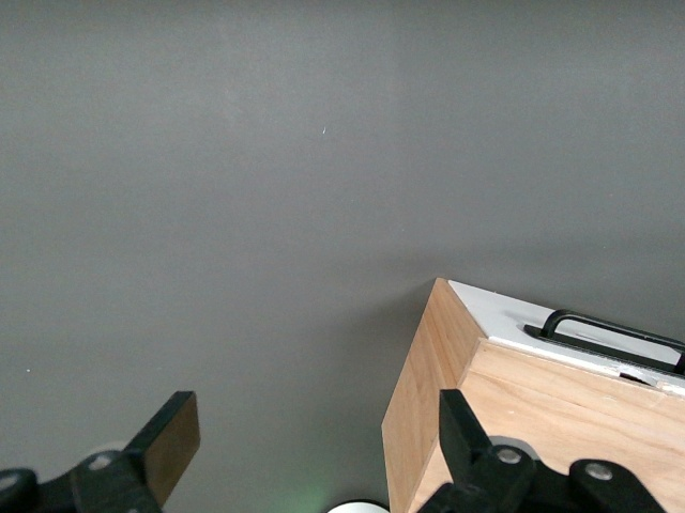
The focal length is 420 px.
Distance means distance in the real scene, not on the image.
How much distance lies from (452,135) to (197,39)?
346mm

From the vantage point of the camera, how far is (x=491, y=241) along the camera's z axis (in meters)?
0.575

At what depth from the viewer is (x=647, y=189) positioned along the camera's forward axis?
55.3cm

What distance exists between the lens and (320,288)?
0.597m

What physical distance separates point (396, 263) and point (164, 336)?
0.362 meters

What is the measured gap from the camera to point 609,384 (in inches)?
15.46

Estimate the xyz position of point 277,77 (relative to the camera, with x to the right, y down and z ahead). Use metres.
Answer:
(-0.087, -0.235, 0.527)

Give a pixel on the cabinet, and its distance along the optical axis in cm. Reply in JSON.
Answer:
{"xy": [535, 418], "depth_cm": 40.4}

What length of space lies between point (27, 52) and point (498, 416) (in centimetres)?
70.5

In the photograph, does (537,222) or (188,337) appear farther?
(188,337)

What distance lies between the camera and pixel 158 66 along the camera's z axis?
52.6cm

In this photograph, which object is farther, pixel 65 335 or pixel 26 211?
pixel 65 335

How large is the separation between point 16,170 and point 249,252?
335mm

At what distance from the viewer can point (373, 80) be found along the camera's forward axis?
52.6 cm

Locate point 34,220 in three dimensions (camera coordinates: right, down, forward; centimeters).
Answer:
(-43.8, -5.7, 57.9)

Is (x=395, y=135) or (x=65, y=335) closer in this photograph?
(x=395, y=135)

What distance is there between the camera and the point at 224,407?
25.54 inches

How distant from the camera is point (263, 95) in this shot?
0.533 m
